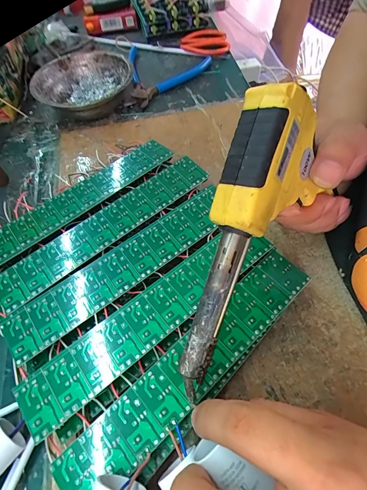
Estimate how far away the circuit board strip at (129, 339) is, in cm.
20.9
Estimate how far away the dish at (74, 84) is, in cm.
38.1
